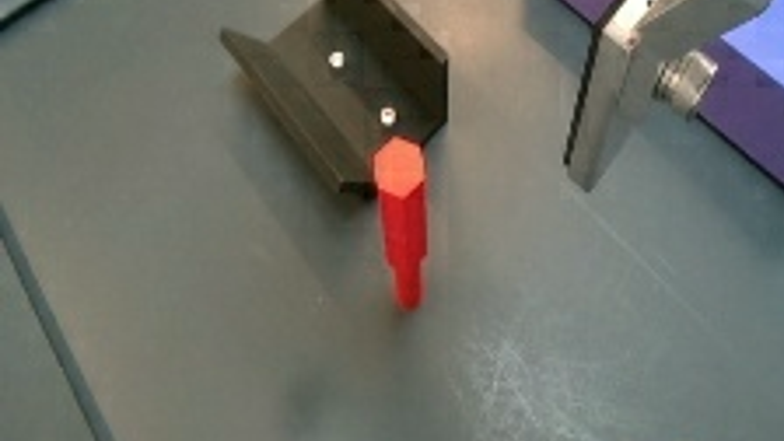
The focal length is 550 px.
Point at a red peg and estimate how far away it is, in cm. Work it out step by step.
Location: (400, 169)
Endpoints: (383, 222), (425, 222)
Size in pixels = 425 - 383 = 42 px
Actual size ≈ 1.9 cm
Depth = focal length · actual size / size in pixels = 550 · 1.9 / 42 = 24.9 cm
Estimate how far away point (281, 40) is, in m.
0.381
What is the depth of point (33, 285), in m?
0.310
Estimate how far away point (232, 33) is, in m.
0.351
